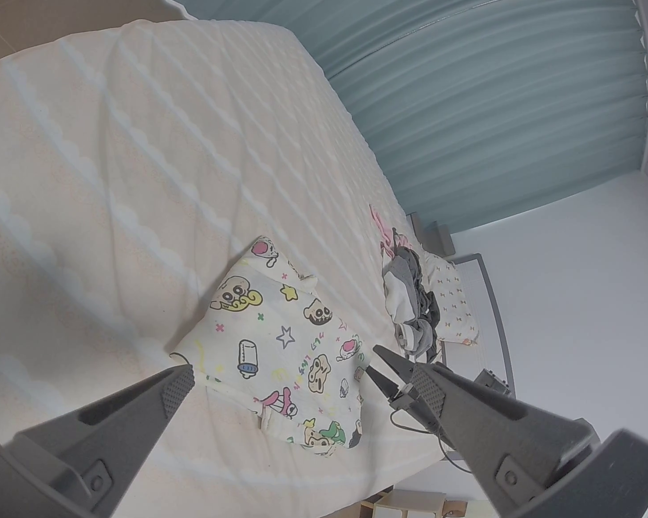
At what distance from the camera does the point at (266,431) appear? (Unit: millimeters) 208 mm.
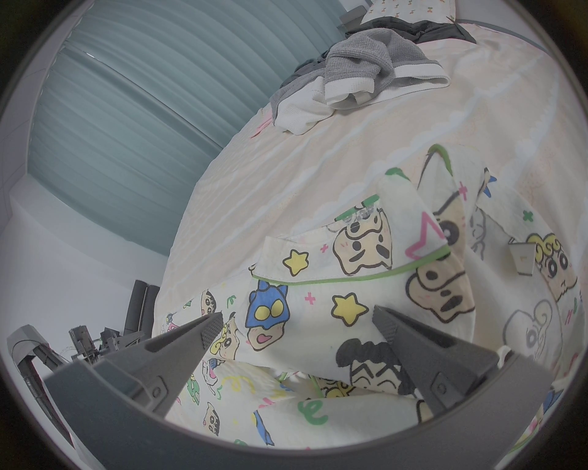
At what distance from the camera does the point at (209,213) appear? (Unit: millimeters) 414 mm.
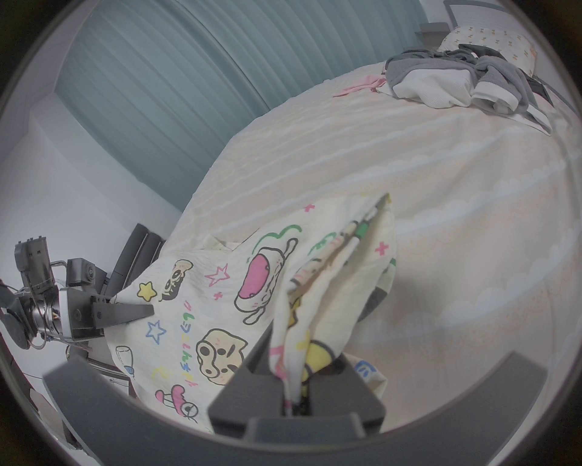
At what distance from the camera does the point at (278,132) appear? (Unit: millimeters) 444 mm.
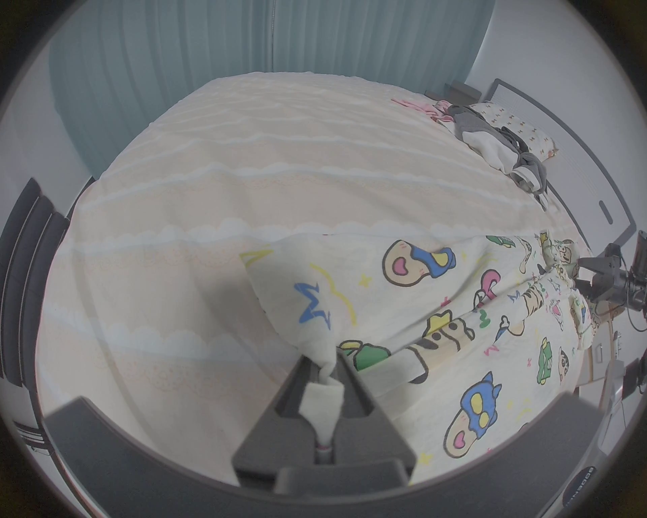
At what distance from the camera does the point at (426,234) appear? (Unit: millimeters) 132 mm.
